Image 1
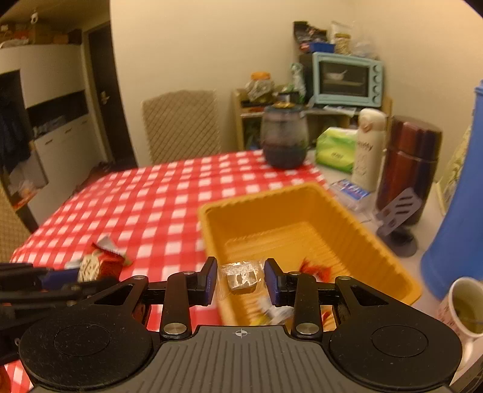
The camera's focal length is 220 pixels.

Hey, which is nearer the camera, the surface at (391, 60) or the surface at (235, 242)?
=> The surface at (235, 242)
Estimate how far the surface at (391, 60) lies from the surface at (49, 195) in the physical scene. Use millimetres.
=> 3019 mm
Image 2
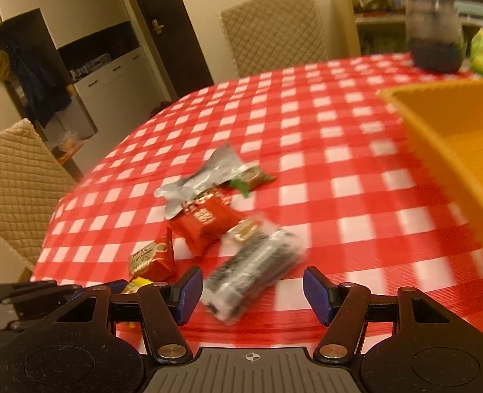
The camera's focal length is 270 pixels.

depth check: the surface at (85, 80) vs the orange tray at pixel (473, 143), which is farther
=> The surface at (85, 80)
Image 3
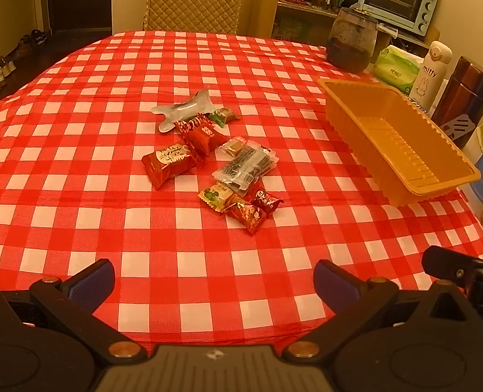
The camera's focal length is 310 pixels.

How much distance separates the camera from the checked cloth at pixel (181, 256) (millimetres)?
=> 294 mm
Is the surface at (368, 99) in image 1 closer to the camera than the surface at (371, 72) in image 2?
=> No
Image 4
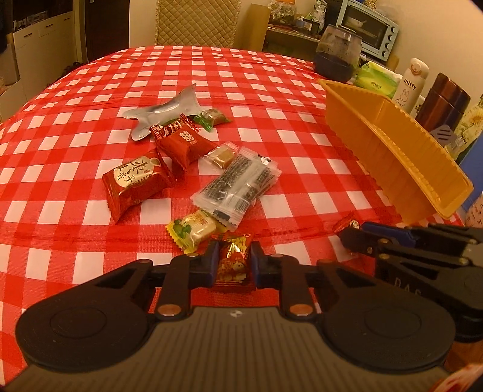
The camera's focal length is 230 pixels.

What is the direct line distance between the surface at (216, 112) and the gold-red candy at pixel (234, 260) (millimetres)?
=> 206 mm
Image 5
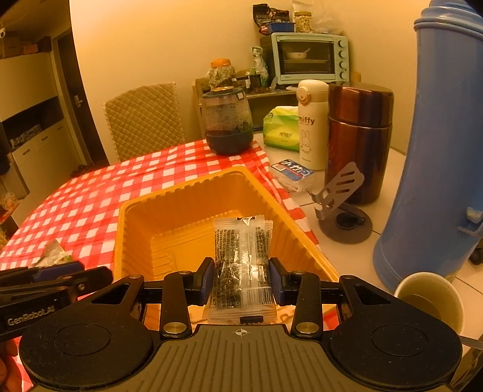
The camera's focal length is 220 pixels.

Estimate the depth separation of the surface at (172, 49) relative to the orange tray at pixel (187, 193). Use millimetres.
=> 716 mm
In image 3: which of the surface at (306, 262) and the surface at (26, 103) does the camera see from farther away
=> The surface at (26, 103)
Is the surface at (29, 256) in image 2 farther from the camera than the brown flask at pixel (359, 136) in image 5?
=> Yes
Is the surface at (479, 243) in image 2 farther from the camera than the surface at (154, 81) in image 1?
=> No
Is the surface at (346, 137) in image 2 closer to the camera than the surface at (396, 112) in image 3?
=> Yes
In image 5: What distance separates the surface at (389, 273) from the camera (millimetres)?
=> 220 mm
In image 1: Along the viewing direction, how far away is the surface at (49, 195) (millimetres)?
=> 1708 mm
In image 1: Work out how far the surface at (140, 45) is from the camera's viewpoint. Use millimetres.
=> 1043 mm
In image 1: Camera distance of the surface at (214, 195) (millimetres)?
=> 503 mm
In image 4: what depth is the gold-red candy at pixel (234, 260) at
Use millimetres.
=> 131 mm
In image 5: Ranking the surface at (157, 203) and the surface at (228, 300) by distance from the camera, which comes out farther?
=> The surface at (157, 203)
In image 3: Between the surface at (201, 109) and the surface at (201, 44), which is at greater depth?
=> The surface at (201, 44)
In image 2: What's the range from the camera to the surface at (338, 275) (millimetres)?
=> 192 mm
